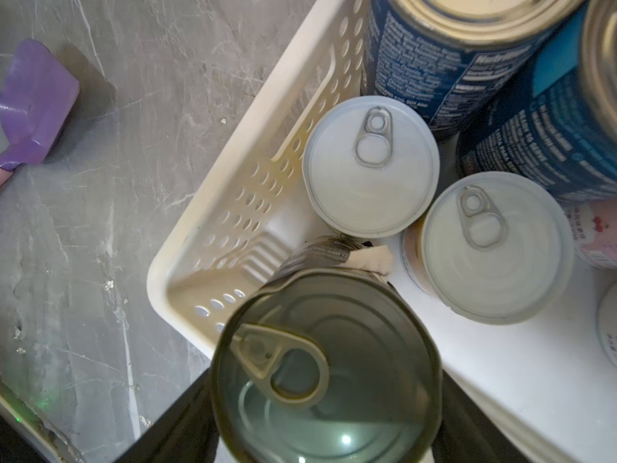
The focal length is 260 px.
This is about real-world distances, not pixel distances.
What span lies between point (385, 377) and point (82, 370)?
0.28 m

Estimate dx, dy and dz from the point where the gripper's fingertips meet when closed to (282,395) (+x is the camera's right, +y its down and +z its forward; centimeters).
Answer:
(-1.3, -0.3, -1.1)

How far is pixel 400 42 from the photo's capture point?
0.11 metres

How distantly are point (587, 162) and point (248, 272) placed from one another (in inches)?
8.13

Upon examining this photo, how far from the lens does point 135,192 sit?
0.24 m

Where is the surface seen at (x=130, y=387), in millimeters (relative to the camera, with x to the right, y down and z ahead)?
(-150, 124, 227)

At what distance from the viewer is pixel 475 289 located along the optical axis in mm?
134

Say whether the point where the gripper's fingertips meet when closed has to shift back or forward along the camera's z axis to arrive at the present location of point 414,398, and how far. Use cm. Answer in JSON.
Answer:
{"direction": "back", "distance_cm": 1.7}

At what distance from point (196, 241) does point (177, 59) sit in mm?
184

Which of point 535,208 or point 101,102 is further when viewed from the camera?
point 101,102

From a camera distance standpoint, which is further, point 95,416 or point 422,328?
point 95,416

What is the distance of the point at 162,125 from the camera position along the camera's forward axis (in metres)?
0.23

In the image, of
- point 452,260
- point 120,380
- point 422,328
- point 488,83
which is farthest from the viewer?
point 120,380

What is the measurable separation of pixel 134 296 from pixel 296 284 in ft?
0.69

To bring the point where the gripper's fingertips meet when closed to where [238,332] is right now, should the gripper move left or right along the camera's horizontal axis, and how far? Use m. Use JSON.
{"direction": "left", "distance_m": 0.028}

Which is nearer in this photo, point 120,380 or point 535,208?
point 535,208

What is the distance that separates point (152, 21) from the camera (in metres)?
0.24

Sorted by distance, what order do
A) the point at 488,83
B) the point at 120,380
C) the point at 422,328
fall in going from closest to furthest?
the point at 422,328 → the point at 488,83 → the point at 120,380

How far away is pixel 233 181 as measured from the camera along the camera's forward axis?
0.14 metres

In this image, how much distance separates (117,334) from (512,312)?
0.29 metres

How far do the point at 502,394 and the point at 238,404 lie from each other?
7.89 inches

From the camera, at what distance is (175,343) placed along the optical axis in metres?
0.22

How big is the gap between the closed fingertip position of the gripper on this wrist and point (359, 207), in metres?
0.09

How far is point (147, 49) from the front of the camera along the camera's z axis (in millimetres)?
241

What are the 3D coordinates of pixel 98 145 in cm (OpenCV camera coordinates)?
(-18.8, -7.2, 24.4)

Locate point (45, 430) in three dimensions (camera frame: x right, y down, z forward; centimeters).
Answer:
(-22.4, 15.8, 23.2)

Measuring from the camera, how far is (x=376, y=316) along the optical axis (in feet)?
0.27
